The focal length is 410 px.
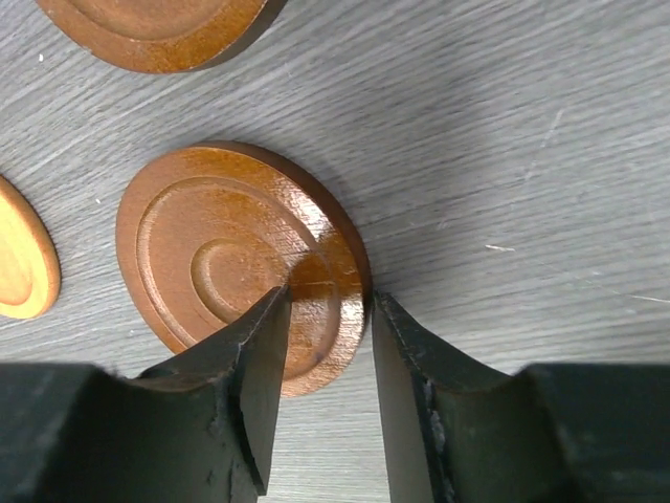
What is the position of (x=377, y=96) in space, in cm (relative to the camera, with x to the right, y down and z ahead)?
(1.2, -4.6, 12.2)

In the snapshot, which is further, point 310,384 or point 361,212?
point 310,384

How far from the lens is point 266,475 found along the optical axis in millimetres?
106

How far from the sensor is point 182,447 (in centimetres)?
5.6

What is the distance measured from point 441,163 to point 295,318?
77 millimetres

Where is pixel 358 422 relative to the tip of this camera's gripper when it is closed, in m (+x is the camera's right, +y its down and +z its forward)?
(0.013, 0.059, 0.033)

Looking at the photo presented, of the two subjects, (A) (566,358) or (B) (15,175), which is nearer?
(A) (566,358)

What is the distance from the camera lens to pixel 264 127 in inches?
5.44

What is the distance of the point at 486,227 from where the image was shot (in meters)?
0.128

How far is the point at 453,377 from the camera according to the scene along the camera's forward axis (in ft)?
0.235

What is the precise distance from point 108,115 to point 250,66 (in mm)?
67

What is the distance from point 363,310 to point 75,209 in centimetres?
14.1

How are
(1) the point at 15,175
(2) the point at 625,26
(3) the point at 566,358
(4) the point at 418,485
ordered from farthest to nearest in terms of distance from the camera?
(1) the point at 15,175
(3) the point at 566,358
(2) the point at 625,26
(4) the point at 418,485

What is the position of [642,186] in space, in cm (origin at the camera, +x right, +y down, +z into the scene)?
(8.2, -1.8, 10.9)

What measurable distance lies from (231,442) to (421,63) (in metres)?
0.105

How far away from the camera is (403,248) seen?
0.140 meters

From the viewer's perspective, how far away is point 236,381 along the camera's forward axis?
7.3 centimetres

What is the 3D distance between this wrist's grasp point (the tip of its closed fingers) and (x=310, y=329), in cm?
1.5

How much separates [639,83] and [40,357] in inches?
12.50

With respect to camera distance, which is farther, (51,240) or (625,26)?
(51,240)

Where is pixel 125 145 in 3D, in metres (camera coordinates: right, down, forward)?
(-0.084, -0.042, 0.161)

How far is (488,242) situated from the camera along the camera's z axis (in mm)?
130

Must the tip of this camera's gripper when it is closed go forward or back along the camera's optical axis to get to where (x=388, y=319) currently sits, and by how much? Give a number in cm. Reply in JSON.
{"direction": "back", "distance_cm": 3.8}

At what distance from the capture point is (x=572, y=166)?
0.113m

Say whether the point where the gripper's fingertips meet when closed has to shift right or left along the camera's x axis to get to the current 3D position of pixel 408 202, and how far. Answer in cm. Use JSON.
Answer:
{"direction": "right", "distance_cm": 2.6}

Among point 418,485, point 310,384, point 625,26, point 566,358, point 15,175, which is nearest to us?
point 418,485

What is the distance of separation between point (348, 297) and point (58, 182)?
0.467 feet
